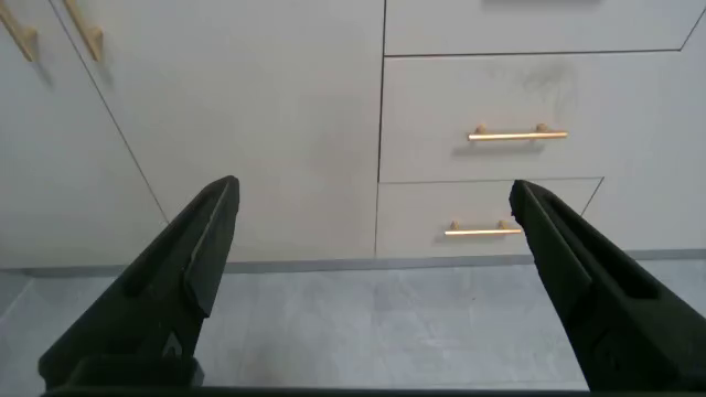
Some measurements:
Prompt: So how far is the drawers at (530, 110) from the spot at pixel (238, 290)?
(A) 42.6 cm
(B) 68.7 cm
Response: B

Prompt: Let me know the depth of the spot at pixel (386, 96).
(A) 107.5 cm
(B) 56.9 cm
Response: B

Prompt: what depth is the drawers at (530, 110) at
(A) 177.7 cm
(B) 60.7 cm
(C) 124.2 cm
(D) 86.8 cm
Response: B

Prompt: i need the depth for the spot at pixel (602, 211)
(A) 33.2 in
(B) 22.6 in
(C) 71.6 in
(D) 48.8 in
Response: A

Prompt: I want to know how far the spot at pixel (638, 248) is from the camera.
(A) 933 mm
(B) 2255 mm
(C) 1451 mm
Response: A

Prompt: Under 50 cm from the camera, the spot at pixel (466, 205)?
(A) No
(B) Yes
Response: A

